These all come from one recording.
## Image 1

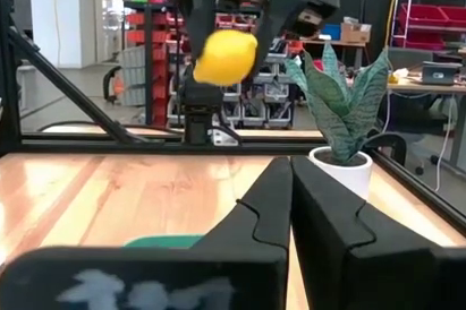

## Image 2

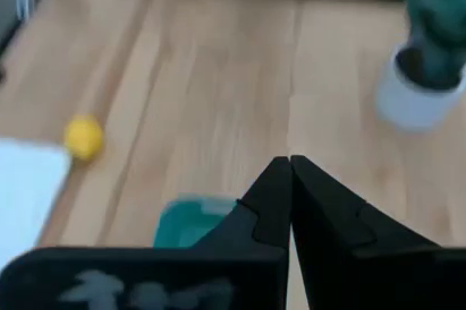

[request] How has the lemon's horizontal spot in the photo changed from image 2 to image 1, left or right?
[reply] Right
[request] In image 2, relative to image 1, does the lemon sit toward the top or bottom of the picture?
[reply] Bottom
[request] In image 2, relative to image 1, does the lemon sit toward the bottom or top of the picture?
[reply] Bottom
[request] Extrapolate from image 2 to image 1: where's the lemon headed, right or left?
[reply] Right
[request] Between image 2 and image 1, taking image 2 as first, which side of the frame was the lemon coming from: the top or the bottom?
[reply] The bottom
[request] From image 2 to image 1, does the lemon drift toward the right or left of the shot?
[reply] Right
